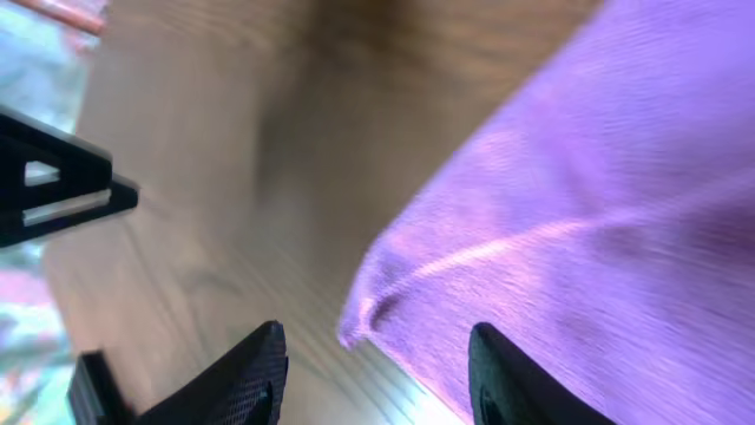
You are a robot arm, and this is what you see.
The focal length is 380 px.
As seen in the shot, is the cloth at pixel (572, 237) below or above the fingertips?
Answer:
above
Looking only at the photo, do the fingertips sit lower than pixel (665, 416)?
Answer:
no
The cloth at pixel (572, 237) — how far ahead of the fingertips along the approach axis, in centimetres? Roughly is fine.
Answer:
7
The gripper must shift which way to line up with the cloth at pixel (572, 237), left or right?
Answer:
right
